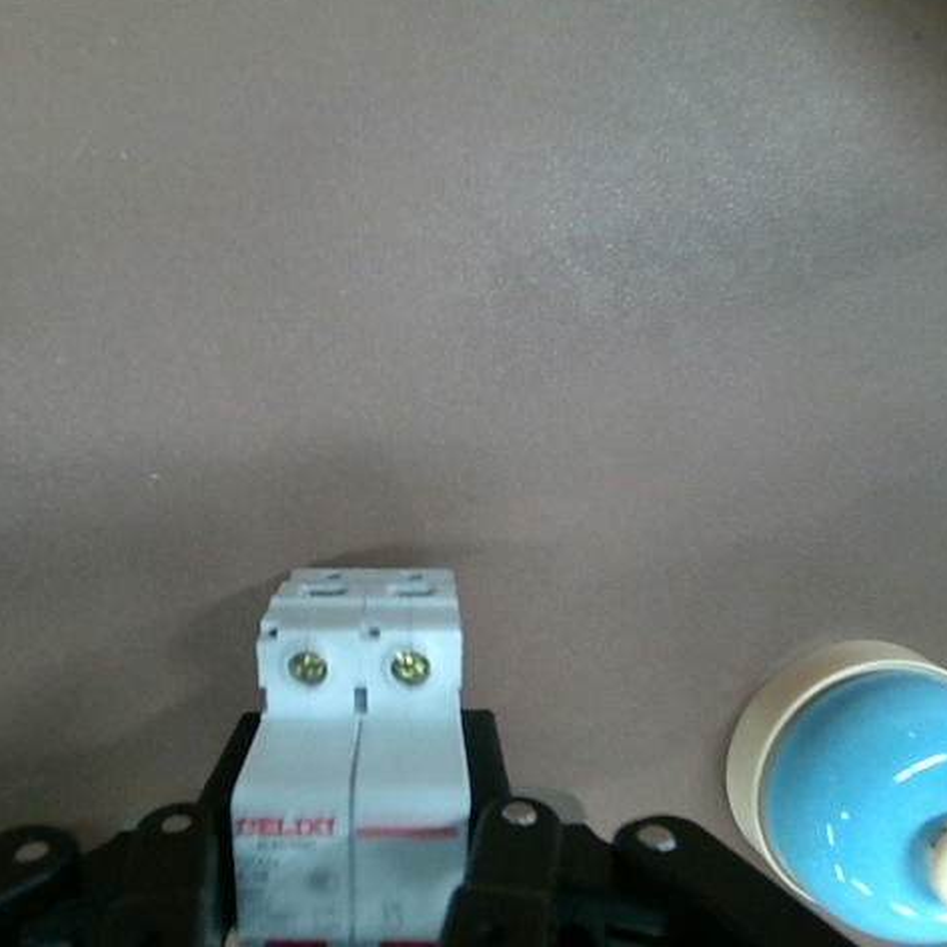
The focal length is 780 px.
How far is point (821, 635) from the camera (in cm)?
18.6
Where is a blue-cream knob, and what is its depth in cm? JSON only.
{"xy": [893, 787], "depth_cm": 15.5}
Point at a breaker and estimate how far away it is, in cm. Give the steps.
Pixel: (361, 667)
Endpoints: (251, 756), (465, 756)
Span in pixels = 465 - 251 = 214 px
Actual span ≈ 3.5 cm
Depth = focal length * actual span / span in pixels = 780 * 3.5 / 214 = 12.8 cm
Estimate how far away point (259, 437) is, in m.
0.173
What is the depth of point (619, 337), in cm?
17.5
